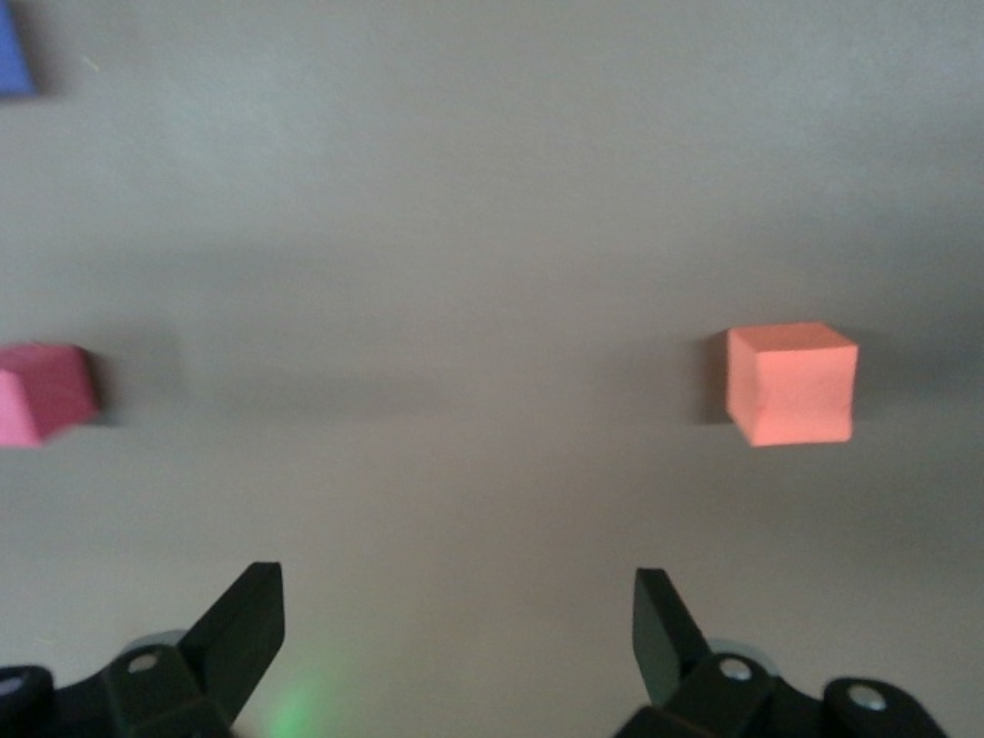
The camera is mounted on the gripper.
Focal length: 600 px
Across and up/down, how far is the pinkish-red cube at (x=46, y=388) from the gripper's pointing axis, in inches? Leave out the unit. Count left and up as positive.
[12.6, 1.1]
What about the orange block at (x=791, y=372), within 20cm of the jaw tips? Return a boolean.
false
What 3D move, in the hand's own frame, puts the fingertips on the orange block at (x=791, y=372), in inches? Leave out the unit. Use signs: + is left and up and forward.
[-7.3, 1.8, 7.7]
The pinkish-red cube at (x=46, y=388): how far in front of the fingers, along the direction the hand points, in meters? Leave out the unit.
0.273
